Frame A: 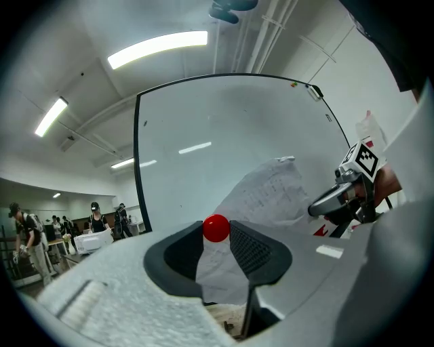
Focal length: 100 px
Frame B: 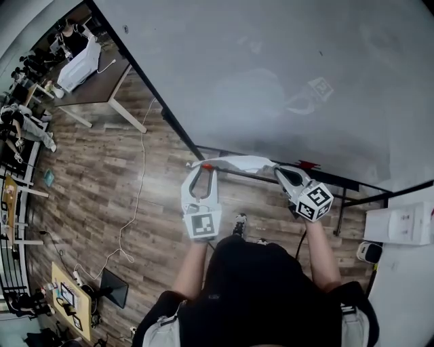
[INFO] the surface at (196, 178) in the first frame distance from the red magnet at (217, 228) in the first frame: 0.197 meters.
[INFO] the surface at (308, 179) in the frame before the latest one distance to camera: 0.310 meters.
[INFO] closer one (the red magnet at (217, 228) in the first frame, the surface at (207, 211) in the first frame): The red magnet at (217, 228) in the first frame.
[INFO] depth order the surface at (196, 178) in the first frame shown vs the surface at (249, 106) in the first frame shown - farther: The surface at (249, 106) in the first frame shown.
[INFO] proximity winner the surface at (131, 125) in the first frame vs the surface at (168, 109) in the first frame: The surface at (168, 109) in the first frame.
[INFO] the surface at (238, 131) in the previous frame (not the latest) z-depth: 0.329 meters.
